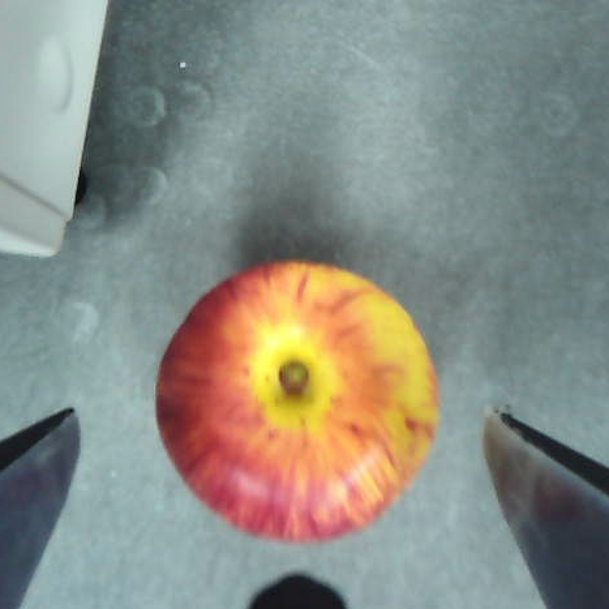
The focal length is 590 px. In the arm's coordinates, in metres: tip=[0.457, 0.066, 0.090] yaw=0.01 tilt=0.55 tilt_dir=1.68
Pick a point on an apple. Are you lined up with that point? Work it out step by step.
Apple: pixel (296, 395)
Spot straight below the gripper: (290, 424)
Error right in the picture ≈ 0.001 m
Error up in the picture ≈ 0.007 m
Picture right, in the arm's axes = (cos(yaw), sin(yaw)) = (cos(0.01), sin(0.01)) = (1.000, 0.010)
Picture up, in the arm's axes = (-sin(yaw), cos(yaw)) = (-0.010, 1.000)
Move = error right * picture right + error up * picture up = 0.001 * (1.000, 0.010) + 0.007 * (-0.010, 1.000) = (0.001, 0.007) m
New position = tip + move = (0.457, 0.066) + (0.001, 0.007) = (0.458, 0.073) m
Length of the move = sqrt(0.001^2 + 0.007^2) = 0.007 m
Lined up (within 0.02 m)? 0.007 < 0.02, so yes
